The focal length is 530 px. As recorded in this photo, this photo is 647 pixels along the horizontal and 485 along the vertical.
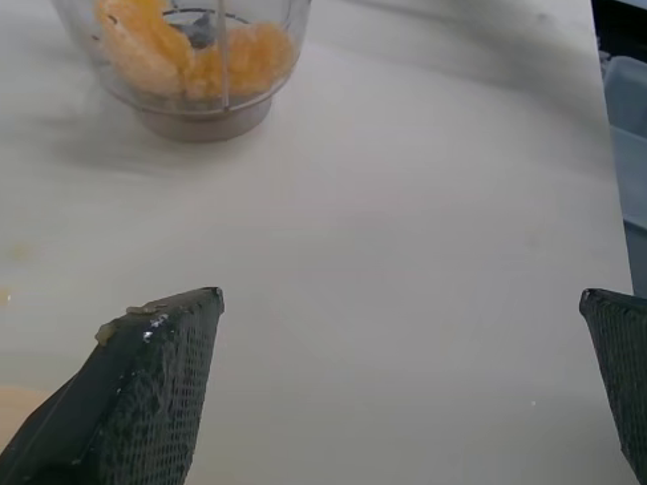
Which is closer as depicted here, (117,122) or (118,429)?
(118,429)

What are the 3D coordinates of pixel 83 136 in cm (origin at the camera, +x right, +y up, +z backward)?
(-11.6, 5.1, -26.0)

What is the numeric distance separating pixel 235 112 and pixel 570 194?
173mm

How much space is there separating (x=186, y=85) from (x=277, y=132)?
0.197 ft

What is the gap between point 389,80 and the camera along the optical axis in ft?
1.003

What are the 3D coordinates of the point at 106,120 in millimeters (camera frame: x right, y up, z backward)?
(-107, 61, -267)

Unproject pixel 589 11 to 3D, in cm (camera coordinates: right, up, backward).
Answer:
(20.2, 17.6, -39.0)

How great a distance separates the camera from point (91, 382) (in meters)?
0.064

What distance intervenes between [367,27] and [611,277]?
0.213m

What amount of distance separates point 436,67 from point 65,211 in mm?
221

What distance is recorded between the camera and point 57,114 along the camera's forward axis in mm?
268

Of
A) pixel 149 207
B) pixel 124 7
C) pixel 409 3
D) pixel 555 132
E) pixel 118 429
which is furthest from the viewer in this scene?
pixel 409 3

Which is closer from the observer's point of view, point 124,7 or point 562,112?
point 124,7

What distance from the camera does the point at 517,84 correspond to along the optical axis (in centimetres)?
31.8

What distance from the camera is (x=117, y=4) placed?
0.191m

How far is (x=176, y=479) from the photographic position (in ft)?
0.249

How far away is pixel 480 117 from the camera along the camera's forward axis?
0.294 metres

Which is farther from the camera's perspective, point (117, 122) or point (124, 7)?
point (117, 122)

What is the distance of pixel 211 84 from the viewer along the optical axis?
226mm

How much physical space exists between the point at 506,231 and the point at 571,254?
0.107 ft

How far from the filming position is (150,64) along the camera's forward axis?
20.9 cm

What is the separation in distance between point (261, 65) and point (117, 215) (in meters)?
0.091

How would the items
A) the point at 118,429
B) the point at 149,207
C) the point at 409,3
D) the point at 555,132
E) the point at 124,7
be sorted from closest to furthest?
the point at 118,429 → the point at 124,7 → the point at 149,207 → the point at 555,132 → the point at 409,3
